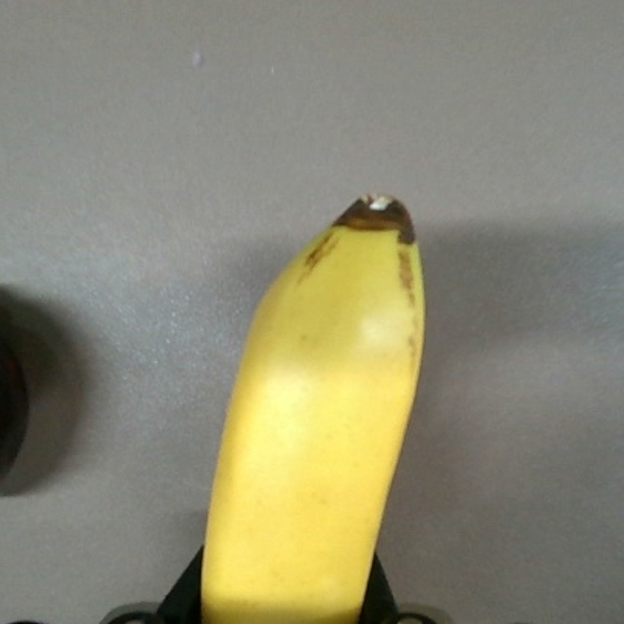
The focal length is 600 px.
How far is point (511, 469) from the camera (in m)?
0.170
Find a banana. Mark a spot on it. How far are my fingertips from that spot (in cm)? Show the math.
Where the fingertips would meet: at (285, 599), depth ≈ 16.4 cm
Banana: at (326, 378), depth ≈ 11.0 cm
Ahead = object depth - fingertip depth = 11.0 - 16.4 = -5.4 cm
Right of the fingertips ≈ 1.1 cm
Down from the fingertips ≈ -6.1 cm
Distance = √(ahead² + right² + down²) = √((-5.4)² + 1.1² + (-6.1)²) = 8.2 cm
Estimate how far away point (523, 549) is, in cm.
17.3
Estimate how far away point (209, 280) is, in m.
0.170
